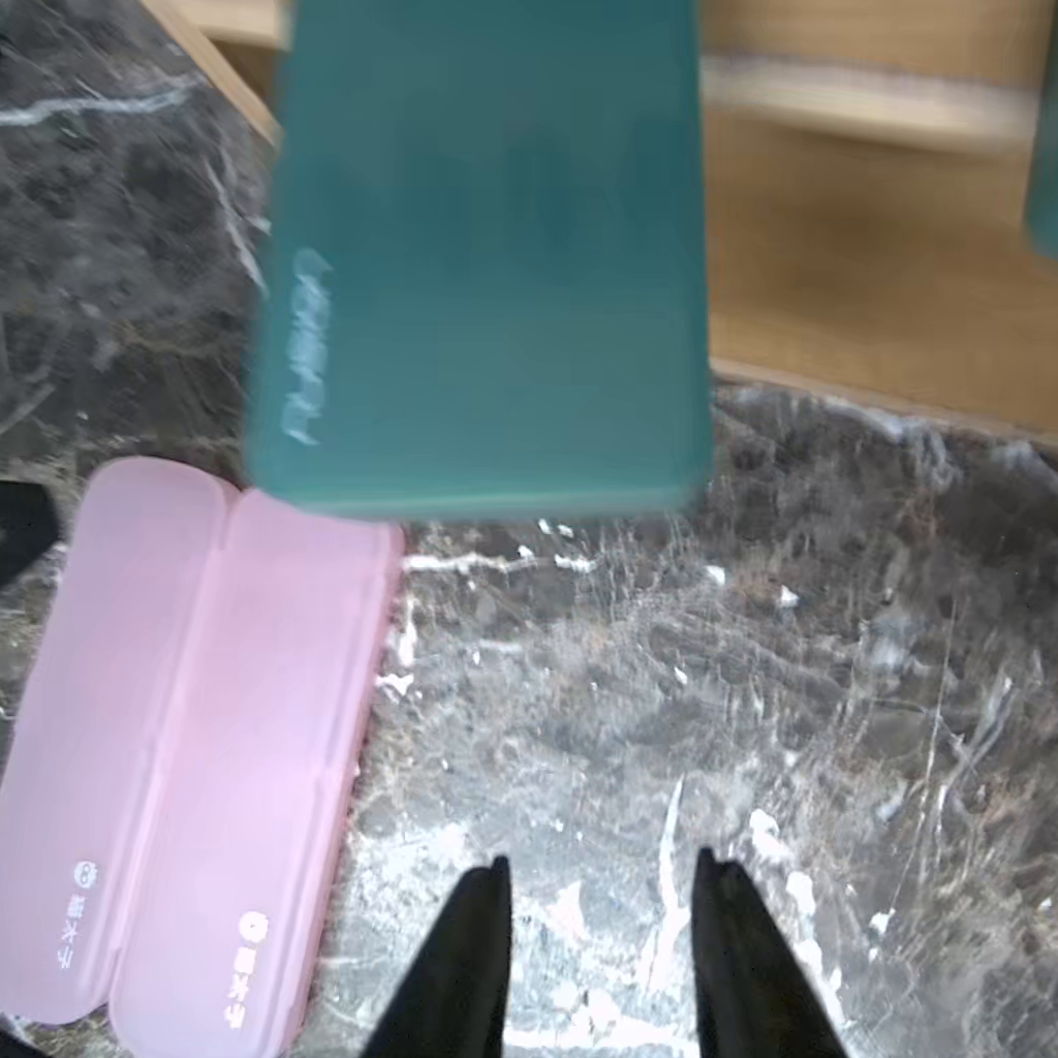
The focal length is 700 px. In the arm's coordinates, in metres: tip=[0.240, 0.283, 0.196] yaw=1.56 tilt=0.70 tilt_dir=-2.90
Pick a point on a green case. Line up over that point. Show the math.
Green case: pixel (483, 258)
Going straight down, the gripper lands at: (694, 731)
Gap right in the picture ~ -0.015 m
Gap up in the picture ~ 0.082 m
Picture right, in the arm's axes = (cos(yaw), sin(yaw)) = (cos(1.56), sin(1.56)) = (0.011, 1.000)
Picture up, in the arm's axes = (-sin(yaw), cos(yaw)) = (-1.000, 0.011)
Move = gap right * picture right + gap up * picture up = -0.015 * (0.011, 1.000) + 0.082 * (-1.000, 0.011) = (-0.082, -0.014) m
New position = tip + move = (0.240, 0.283) + (-0.082, -0.014) = (0.158, 0.269) m
Length of the move = sqrt((-0.082)**2 + (-0.014)**2) = 0.083 m
Lined up before the move (within 0.02 m)? 0.083 >= 0.02, so no
